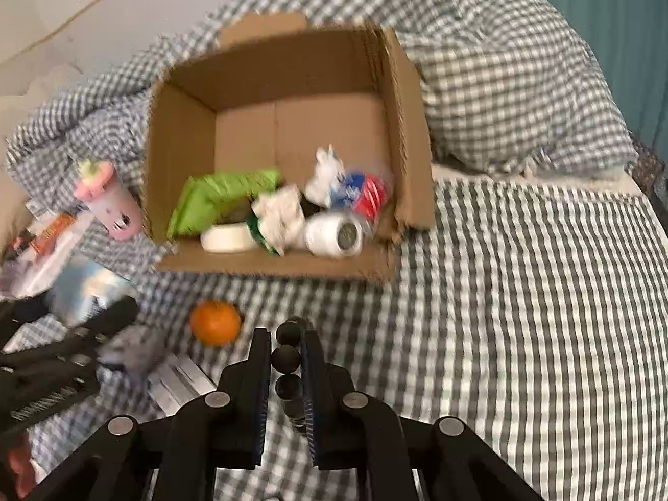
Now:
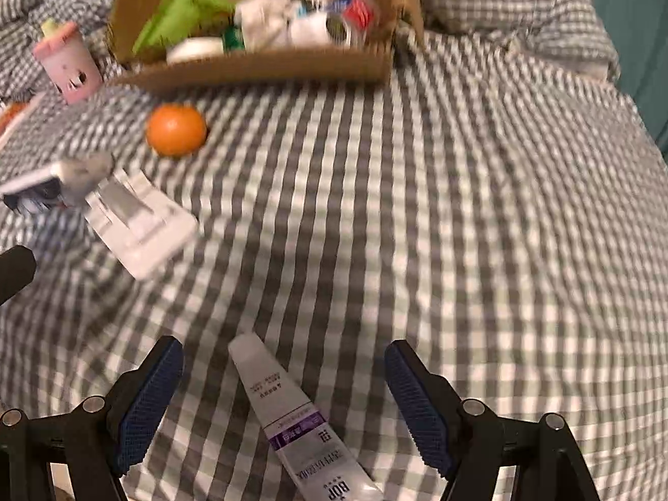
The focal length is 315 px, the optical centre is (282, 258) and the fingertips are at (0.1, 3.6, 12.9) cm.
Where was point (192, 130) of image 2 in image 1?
[230, 329]
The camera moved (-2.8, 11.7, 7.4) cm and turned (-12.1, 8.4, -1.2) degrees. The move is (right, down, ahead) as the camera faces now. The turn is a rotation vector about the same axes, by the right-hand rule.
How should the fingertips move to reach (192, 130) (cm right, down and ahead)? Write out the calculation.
In image 1: (230, 329)
Lens distortion: too large to triangulate
Estimated depth ≈ 25.1 cm
Right of the camera ≈ -7.8 cm
Down from the camera ≈ -11.2 cm
From the fingertips = (right, down, depth) - fingertips = (-7.8, -11.2, 25.1) - (0.1, 3.6, 12.9) = (-7.9, -14.8, 12.2) cm
Between the fingers? no
